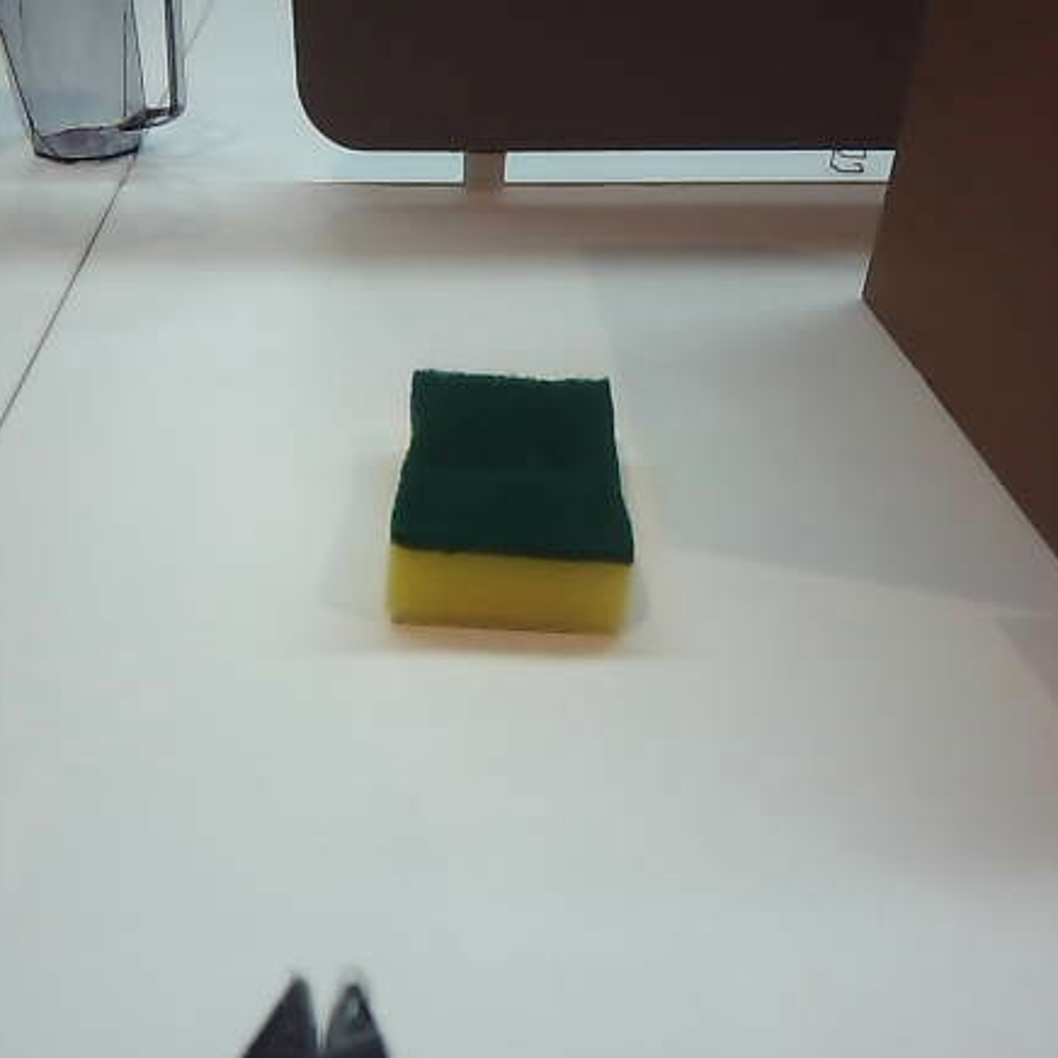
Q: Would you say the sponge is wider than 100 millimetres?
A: no
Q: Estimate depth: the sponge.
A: around 311 millimetres
